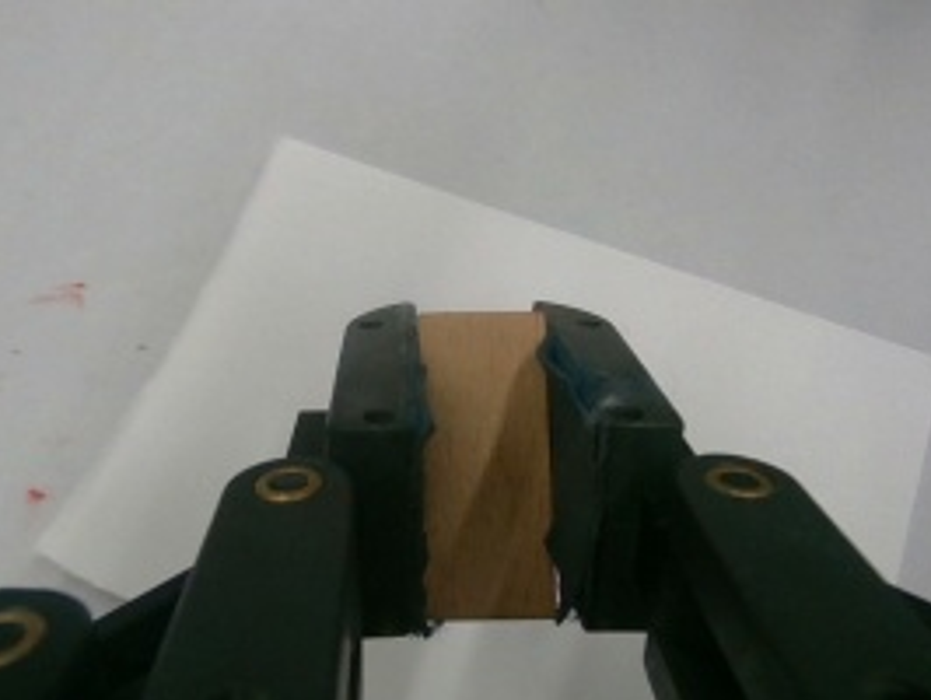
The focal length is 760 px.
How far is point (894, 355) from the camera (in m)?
0.15
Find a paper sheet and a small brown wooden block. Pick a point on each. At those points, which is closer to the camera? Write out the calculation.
Paper sheet: at (796, 393), depth ≈ 15.0 cm
Small brown wooden block: at (488, 474), depth ≈ 9.7 cm
Depths: 9.7 < 15.0
Closer: small brown wooden block
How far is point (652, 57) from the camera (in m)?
0.17
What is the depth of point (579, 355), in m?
0.09
